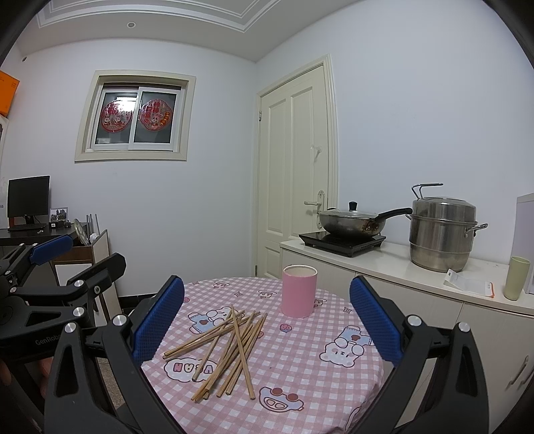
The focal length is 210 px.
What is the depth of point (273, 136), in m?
1.72
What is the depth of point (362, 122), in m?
1.02
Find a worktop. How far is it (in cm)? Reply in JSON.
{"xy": [316, 377], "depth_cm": 24.5}
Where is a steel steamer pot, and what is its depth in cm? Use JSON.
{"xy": [440, 233], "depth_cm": 47.0}
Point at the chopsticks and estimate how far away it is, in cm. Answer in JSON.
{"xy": [230, 347], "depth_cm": 32.4}
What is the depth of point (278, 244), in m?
1.73
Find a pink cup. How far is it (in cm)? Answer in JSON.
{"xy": [299, 290], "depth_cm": 42.5}
